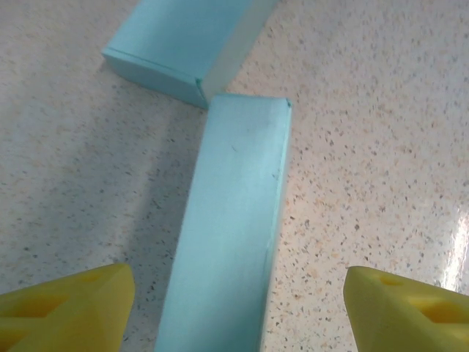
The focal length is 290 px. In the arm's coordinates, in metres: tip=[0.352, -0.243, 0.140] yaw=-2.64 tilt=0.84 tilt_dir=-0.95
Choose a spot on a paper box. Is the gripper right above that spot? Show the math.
Paper box: at (233, 221)
Going straight down, the gripper lands at: (246, 281)
Gap right in the image ≈ -0.006 m
Gap up in the image ≈ 0.025 m
Image right, in the arm's axes = (cos(yaw), sin(yaw)) = (cos(-2.64), sin(-2.64)) = (-0.877, -0.481)
Image up, in the arm's axes = (-sin(yaw), cos(yaw)) = (0.481, -0.877)
Move = gap right × image right + gap up × image up = -0.006 × (-0.877, -0.481) + 0.025 × (0.481, -0.877) = (0.017, -0.019) m
New position = tip + move = (0.352, -0.243) + (0.017, -0.019) = (0.369, -0.262) m
Length of the move = √(0.017² + (-0.019)²) = 0.025 m
Lined up (within 0.02 m)? 0.025 ≥ 0.02, so no
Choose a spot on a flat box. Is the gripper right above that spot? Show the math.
Flat box: at (184, 44)
Going straight down, the gripper lands at: (246, 281)
Gap right in the image ≈ -0.059 m
Gap up in the image ≈ 0.188 m
Image right, in the arm's axes = (cos(yaw), sin(yaw)) = (cos(-2.64), sin(-2.64)) = (-0.877, -0.481)
Image up, in the arm's axes = (-sin(yaw), cos(yaw)) = (0.481, -0.877)
Move = gap right × image right + gap up × image up = -0.059 × (-0.877, -0.481) + 0.188 × (0.481, -0.877) = (0.142, -0.136) m
New position = tip + move = (0.352, -0.243) + (0.142, -0.136) = (0.494, -0.379) m
Length of the move = √(0.142² + (-0.136)²) = 0.197 m
Lined up (within 0.02 m)? 0.197 ≥ 0.02, so no
